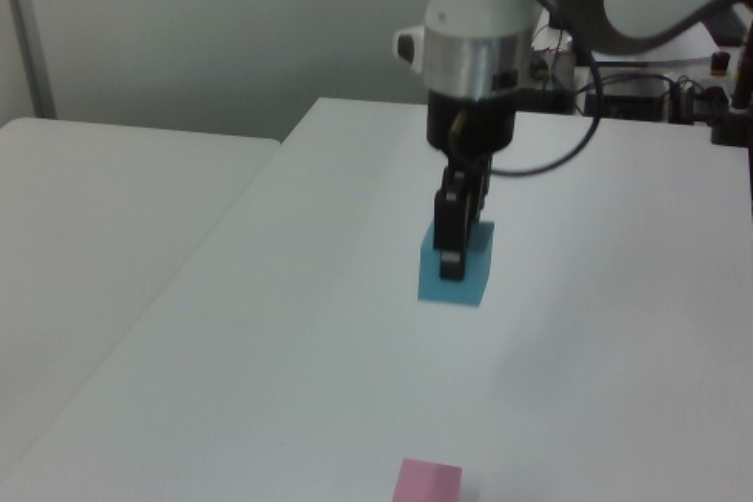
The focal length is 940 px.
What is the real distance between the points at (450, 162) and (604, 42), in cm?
17.7
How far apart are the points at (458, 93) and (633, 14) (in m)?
0.169
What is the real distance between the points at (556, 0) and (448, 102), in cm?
12.5
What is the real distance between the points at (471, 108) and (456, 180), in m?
0.063
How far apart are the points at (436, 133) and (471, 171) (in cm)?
4.6
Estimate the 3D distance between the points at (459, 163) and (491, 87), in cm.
7.4
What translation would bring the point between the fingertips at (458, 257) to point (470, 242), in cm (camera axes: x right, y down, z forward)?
1.6, -1.7, 1.9
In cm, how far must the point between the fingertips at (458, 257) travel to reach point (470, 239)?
3.1
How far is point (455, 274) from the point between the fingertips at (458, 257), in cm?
3.5
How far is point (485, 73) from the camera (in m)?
0.761
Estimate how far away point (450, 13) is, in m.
0.748
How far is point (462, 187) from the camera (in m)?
0.825
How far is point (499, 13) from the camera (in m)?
0.736
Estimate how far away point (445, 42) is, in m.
0.760
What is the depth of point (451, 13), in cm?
74.7
